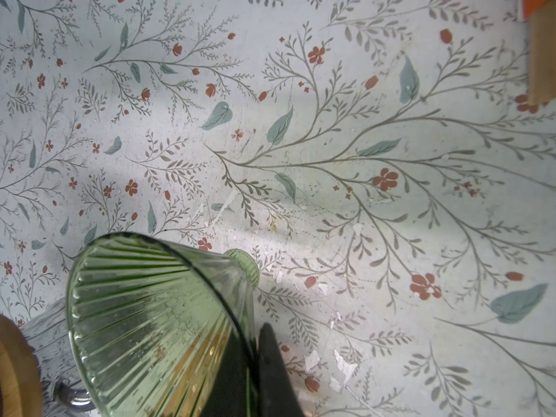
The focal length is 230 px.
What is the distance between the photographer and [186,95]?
0.22m

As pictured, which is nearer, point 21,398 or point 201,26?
point 21,398

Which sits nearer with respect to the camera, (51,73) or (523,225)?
(523,225)

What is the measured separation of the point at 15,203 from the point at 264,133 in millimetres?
367

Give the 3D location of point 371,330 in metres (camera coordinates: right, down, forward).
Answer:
(0.070, 0.087, 0.189)

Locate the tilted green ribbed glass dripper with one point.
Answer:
(155, 317)

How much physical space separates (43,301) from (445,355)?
44.0 cm

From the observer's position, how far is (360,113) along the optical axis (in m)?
0.18

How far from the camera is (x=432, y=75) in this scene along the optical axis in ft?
0.56

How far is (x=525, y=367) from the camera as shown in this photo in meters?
0.17

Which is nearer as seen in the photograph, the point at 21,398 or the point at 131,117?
the point at 21,398

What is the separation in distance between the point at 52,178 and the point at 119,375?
0.28m

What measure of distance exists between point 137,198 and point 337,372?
24.2 centimetres

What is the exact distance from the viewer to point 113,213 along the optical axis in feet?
0.81

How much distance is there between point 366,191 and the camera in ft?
0.61

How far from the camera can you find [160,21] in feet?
0.72

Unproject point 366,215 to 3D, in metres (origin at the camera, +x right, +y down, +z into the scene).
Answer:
(0.065, 0.005, 0.186)

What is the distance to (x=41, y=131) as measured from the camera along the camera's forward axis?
26.9 cm
